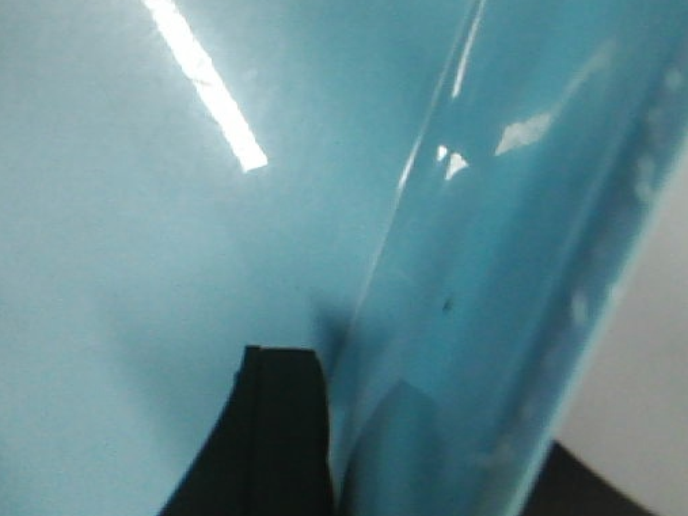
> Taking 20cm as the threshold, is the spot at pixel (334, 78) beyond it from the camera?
No.
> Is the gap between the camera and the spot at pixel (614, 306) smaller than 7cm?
No.
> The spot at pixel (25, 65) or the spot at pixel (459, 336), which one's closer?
The spot at pixel (459, 336).
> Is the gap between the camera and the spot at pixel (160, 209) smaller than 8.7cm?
No.
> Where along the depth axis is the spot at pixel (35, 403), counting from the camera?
14.2cm.
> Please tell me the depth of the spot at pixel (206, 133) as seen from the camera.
12.5cm.
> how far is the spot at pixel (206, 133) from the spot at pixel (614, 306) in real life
9.6cm.
